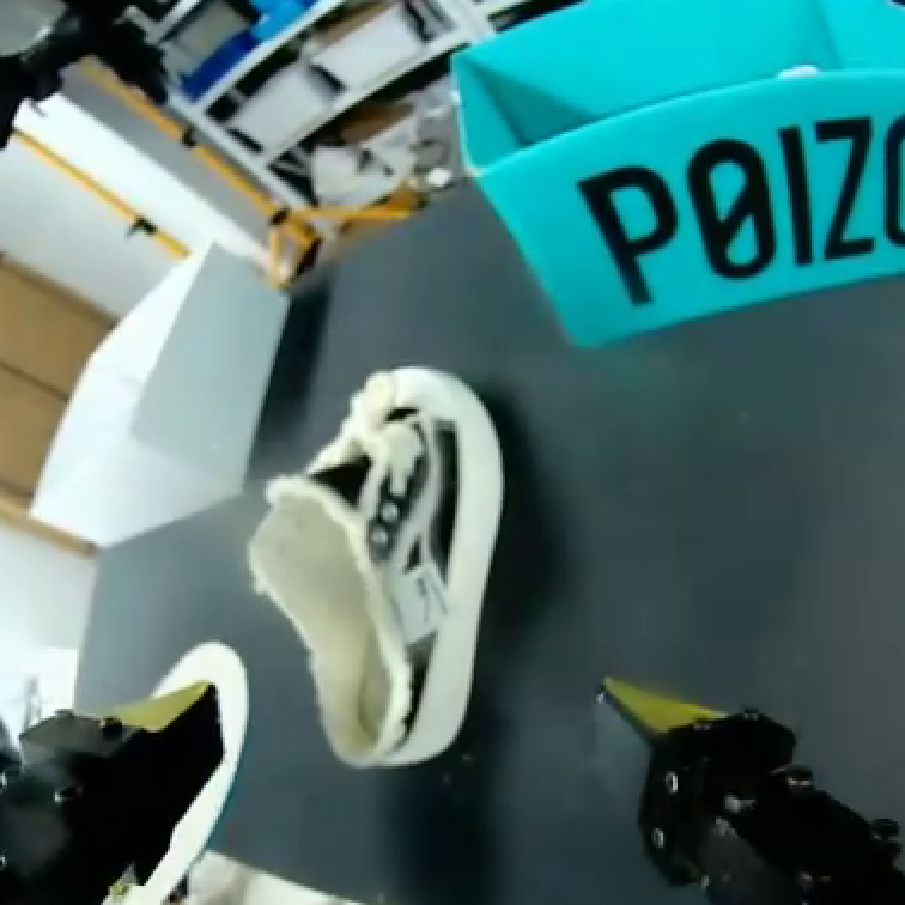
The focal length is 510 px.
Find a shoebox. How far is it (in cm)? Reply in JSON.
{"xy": [769, 187], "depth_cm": 17.8}
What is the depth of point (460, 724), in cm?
28.0
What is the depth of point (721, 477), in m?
0.241
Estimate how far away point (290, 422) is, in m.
0.502
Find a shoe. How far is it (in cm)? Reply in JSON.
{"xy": [374, 559], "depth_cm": 24.4}
